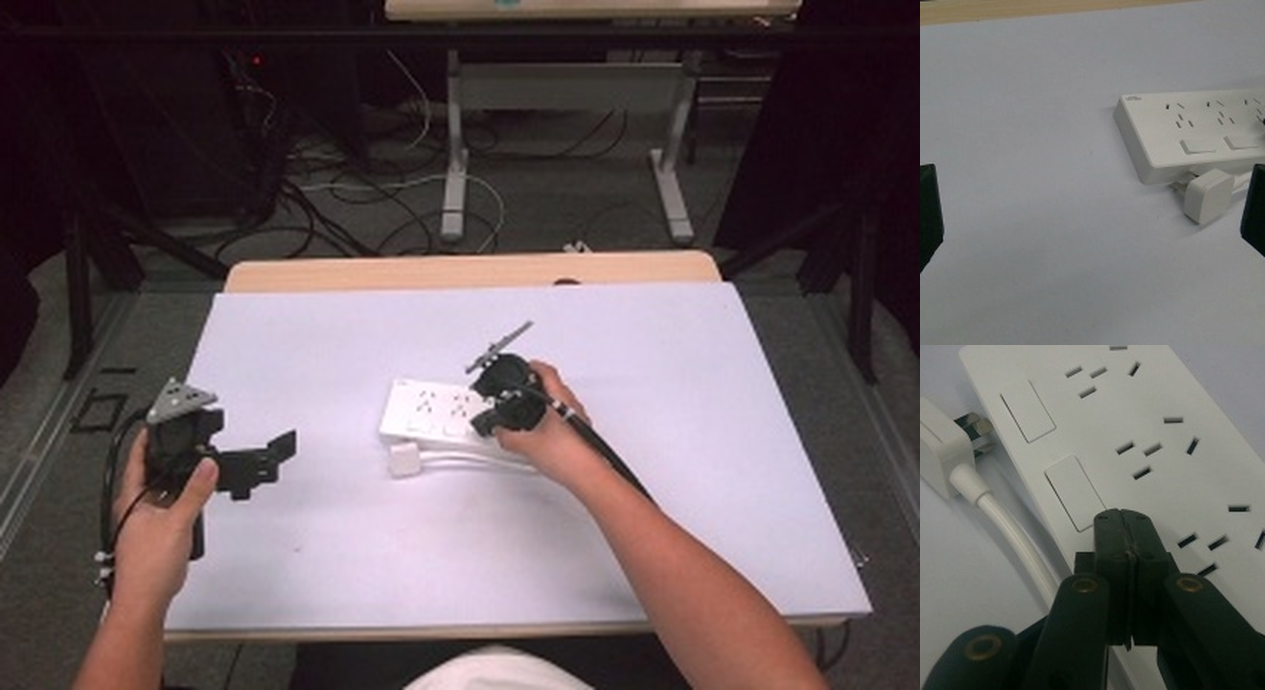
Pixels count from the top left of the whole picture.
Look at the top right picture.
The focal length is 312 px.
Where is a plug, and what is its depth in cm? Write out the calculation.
Pixel: (1206, 196)
Edges: (1194, 221), (1220, 171)
Size in the image = √((1220 − 1194)² + (221 − 171)²) = 56 px
Real size ≈ 4.2 cm
Distance from the camera = focal length × real size ÷ size in the image = 312 × 4.2 ÷ 56 = 23.4 cm
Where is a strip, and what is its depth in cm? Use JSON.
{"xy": [1204, 137], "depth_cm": 26.7}
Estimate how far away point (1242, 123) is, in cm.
28.5
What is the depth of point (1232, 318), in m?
0.20
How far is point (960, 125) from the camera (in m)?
0.27
